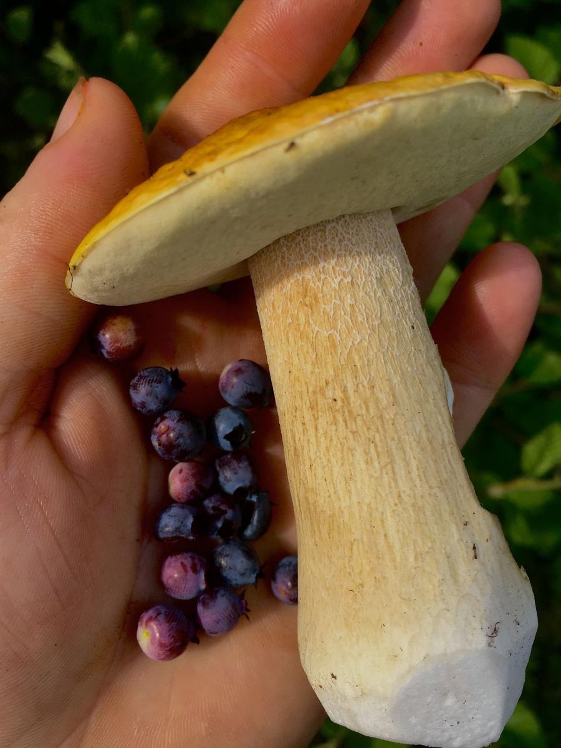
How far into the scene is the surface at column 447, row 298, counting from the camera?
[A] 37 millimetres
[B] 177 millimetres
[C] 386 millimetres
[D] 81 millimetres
B
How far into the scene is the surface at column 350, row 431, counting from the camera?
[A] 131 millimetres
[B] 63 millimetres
A
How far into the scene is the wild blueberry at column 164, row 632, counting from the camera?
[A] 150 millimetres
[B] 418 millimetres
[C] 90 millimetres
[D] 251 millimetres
A
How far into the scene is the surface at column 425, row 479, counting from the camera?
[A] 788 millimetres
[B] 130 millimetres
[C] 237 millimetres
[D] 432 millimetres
B
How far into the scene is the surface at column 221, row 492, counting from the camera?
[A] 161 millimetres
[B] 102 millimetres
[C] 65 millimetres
A
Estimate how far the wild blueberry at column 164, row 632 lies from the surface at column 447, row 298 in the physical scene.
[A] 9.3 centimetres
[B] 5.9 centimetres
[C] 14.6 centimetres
A
